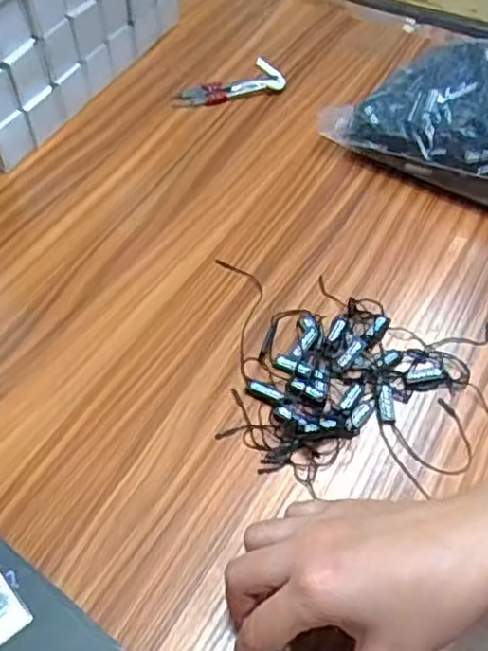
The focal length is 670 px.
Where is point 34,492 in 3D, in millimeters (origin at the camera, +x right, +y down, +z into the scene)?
(-126, 100, 410)

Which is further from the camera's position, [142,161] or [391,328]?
[142,161]

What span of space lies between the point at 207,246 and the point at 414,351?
0.18m

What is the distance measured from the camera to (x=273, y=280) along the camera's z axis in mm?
504

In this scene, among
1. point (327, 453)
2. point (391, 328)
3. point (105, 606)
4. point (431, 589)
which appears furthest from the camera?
point (391, 328)

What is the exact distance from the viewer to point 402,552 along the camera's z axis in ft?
1.00

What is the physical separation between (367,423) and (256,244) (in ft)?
0.56

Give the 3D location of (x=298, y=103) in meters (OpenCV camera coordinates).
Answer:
(0.050, -0.206, 0.616)

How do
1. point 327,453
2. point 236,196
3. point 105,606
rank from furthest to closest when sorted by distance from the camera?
1. point 236,196
2. point 327,453
3. point 105,606

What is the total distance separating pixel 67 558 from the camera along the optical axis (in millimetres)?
386

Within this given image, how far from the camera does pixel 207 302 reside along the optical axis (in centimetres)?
49.4

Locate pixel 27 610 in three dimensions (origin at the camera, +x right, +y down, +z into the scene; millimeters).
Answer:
(-114, 150, 363)

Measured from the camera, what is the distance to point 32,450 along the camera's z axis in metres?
0.43

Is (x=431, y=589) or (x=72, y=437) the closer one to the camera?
(x=431, y=589)

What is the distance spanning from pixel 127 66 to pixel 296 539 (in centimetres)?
50.9

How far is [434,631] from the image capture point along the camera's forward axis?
297mm

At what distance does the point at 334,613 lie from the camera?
0.30m

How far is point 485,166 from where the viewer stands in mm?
510

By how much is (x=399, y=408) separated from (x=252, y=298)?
0.13 meters

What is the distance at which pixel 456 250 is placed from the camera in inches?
20.64

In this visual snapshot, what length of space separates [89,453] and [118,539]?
0.197 ft

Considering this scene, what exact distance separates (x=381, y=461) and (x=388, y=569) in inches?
4.98
